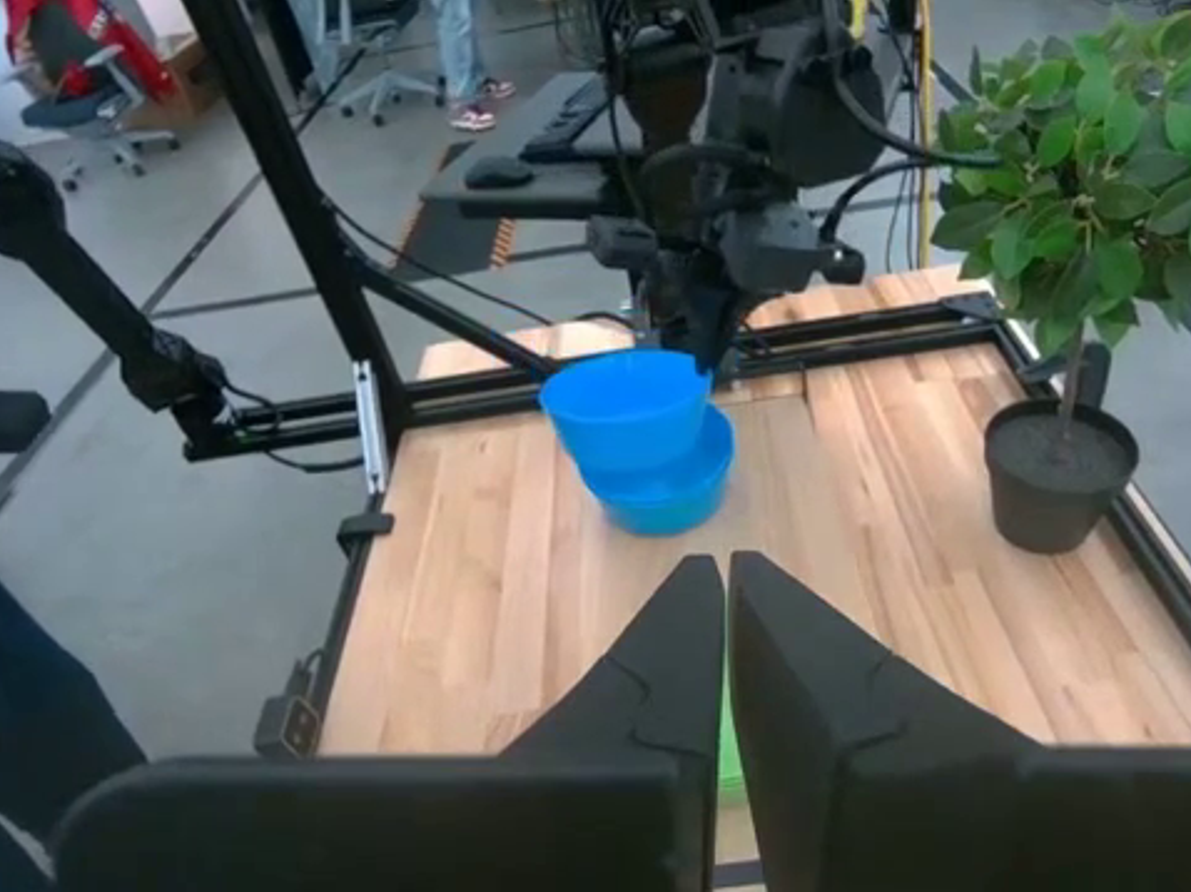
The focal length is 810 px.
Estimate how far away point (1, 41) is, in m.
4.169
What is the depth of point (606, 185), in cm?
129.0
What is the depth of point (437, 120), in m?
4.179
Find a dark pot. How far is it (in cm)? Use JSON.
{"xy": [1057, 479], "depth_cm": 66.9}
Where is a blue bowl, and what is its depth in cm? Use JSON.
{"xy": [636, 429], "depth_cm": 52.8}
